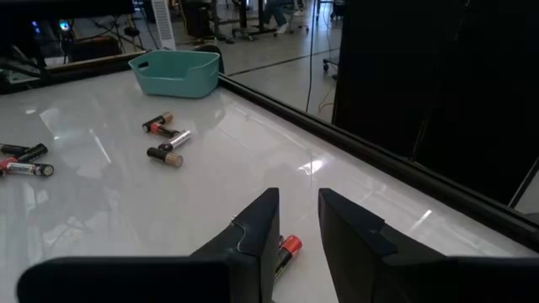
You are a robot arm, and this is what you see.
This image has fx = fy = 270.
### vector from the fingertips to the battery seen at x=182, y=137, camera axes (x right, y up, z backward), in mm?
(-132, 40, -261)

